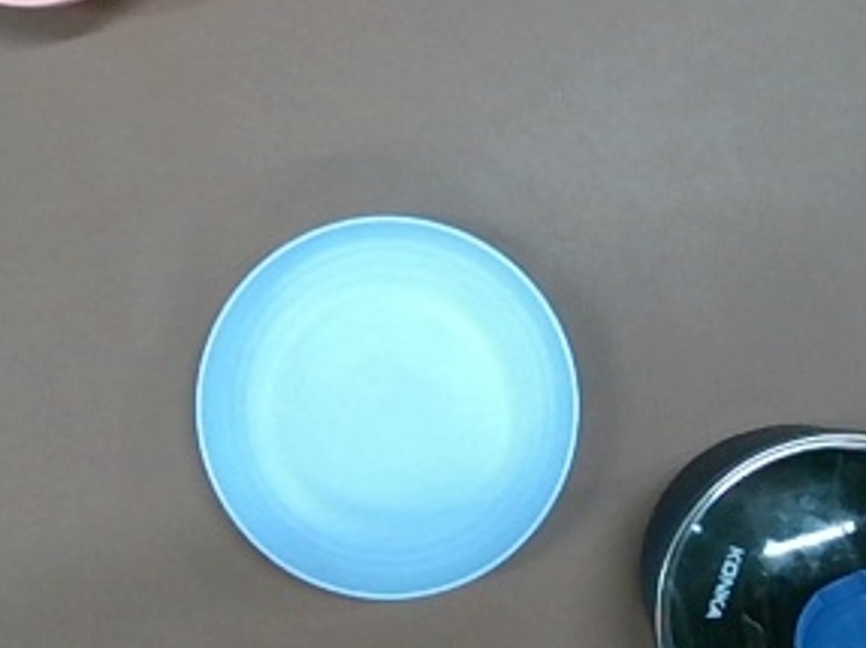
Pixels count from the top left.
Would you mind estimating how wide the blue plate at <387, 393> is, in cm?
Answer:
About 20.0 centimeters across.
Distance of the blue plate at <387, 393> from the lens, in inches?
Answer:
It's roughly 24.9 inches from the lens.
